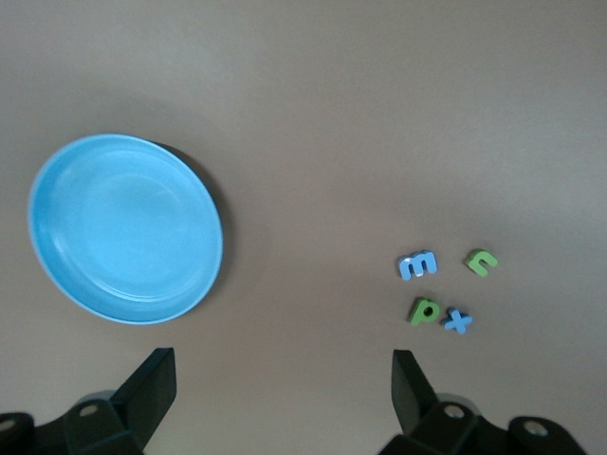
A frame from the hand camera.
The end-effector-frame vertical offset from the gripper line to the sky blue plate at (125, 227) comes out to 0.047 meters up.
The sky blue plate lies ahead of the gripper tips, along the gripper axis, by 0.228 meters.
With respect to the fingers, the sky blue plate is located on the left.
